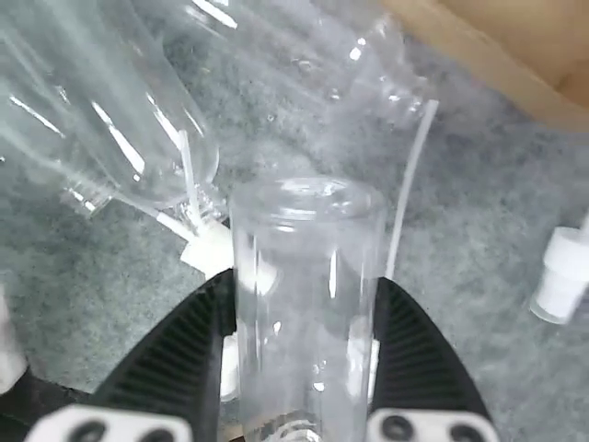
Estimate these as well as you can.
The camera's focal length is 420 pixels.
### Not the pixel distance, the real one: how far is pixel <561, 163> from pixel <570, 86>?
approx. 1.3 inches

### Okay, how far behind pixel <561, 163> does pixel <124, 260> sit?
approx. 1.1 inches

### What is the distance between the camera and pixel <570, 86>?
approx. 6.6 inches

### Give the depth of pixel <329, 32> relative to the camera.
approx. 6.6 inches

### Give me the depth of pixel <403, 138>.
approx. 7.2 inches

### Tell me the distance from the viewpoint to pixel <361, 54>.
approx. 6.7 inches

